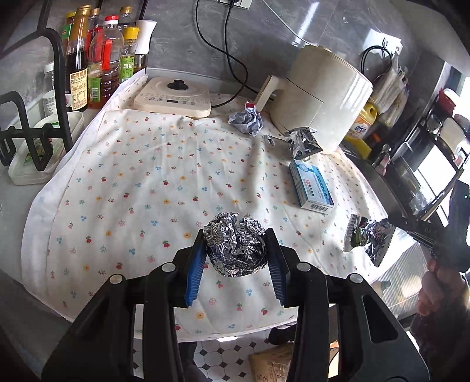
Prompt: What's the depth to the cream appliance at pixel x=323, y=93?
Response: In this image, the depth of the cream appliance at pixel x=323, y=93 is roughly 0.323 m.

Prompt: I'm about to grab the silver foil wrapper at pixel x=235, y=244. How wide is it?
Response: The true width of the silver foil wrapper at pixel x=235, y=244 is 0.032 m.

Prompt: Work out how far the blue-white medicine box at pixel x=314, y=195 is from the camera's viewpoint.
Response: The z-distance from the camera to the blue-white medicine box at pixel x=314, y=195 is 0.269 m.

